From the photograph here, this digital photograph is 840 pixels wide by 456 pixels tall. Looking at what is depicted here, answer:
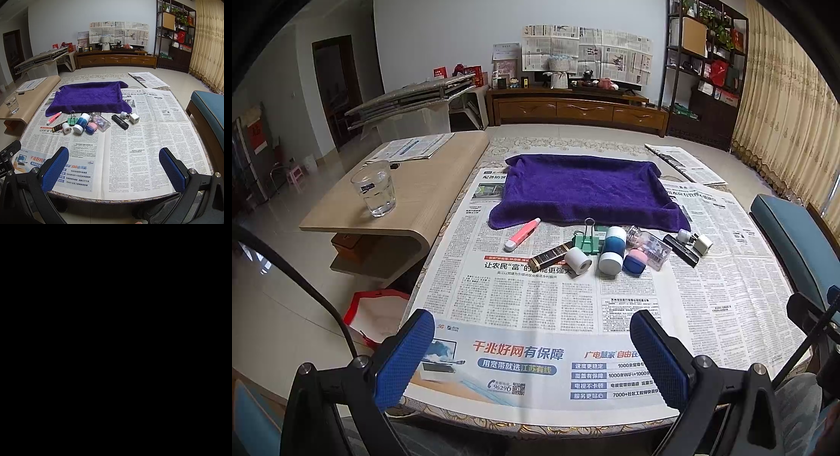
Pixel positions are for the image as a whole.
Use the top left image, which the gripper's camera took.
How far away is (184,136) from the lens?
0.335 meters

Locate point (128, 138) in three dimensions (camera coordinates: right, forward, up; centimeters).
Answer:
(5.7, 34.7, -8.8)

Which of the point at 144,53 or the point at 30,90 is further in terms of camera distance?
the point at 144,53

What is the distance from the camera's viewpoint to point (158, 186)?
215 millimetres

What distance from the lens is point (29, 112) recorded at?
42.6 centimetres

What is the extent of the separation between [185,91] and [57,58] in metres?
2.139

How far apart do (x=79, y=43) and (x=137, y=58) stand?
1444 mm

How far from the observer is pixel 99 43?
6.293 feet

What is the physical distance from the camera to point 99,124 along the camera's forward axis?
37.1 cm

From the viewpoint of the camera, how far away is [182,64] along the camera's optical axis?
82.60 inches

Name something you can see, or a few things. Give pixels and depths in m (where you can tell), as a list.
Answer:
- pink-and-blue case (91, 128): 0.359 m
- blue cushioned chair (218, 124)
- black stick (120, 122): 0.390 m
- blue-and-white bottle (81, 123): 0.359 m
- purple towel (89, 99): 0.516 m
- clear bottle (100, 121)

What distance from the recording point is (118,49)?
1.946 metres

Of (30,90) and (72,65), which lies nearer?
(30,90)

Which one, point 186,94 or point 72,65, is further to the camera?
point 72,65

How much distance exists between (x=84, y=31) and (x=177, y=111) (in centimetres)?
267.4

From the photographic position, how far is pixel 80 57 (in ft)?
6.714

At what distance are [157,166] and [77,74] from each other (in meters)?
2.093

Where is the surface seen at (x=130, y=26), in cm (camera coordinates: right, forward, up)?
(38.3, 169.9, 182.7)
